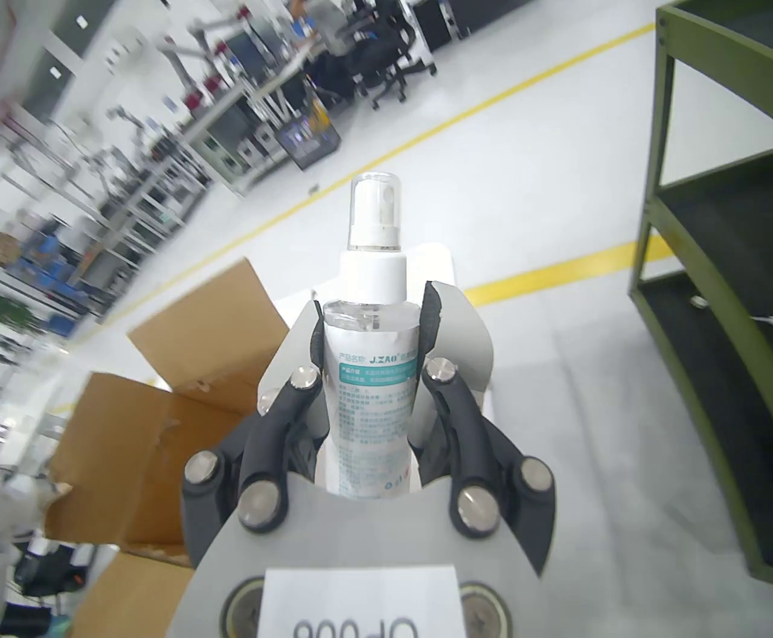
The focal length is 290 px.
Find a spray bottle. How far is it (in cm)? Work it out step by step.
Location: (371, 326)
Edges: (324, 334), (417, 335)
Span in the image = sqrt((417 - 324)^2 + (335 - 334)^2) = 93 px
Physical span: about 3.4 cm
Depth = focal length * physical span / span in the image = 290 * 3.4 / 93 = 10.6 cm
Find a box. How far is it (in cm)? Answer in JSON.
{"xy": [130, 437], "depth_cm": 42.5}
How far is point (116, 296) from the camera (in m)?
4.283
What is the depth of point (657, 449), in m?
0.651
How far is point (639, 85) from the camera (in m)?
1.225
